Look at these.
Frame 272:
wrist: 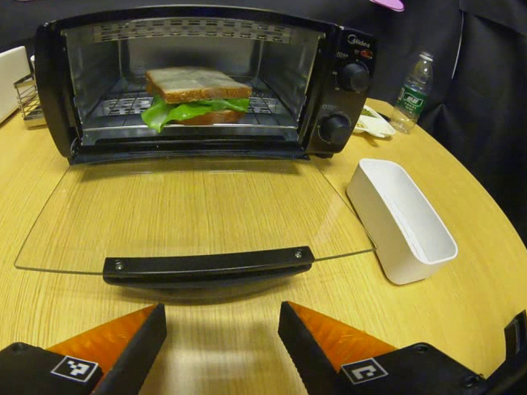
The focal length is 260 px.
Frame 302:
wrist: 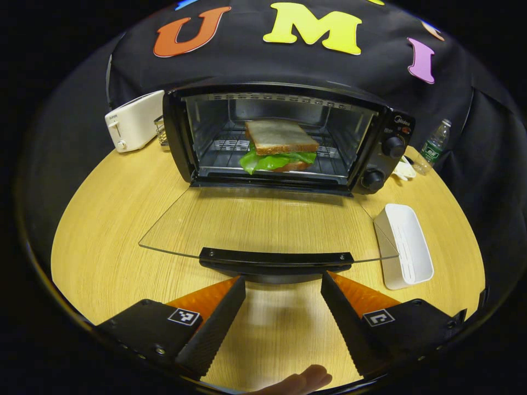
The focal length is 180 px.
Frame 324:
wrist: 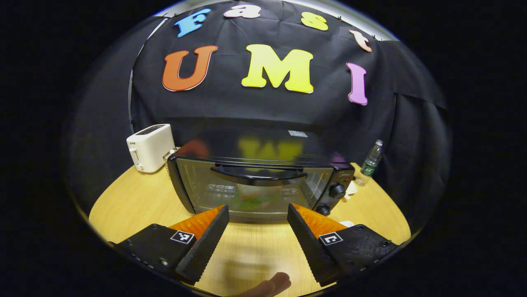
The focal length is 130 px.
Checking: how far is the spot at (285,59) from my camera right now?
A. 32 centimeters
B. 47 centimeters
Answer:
B
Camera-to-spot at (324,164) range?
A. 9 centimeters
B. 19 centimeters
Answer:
B
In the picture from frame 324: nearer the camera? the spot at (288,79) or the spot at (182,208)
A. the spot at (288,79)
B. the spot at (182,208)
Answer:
B
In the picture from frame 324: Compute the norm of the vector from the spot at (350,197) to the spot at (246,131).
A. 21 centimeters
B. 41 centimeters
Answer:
B
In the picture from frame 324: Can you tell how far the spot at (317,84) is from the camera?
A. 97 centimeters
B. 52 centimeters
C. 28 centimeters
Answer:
B
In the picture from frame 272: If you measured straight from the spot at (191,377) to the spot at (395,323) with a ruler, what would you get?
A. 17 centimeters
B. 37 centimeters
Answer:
A
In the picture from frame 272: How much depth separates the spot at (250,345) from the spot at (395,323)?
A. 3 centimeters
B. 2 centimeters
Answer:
A
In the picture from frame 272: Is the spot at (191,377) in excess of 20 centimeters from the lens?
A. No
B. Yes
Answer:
A
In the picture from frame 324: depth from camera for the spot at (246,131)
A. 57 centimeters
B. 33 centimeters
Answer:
B
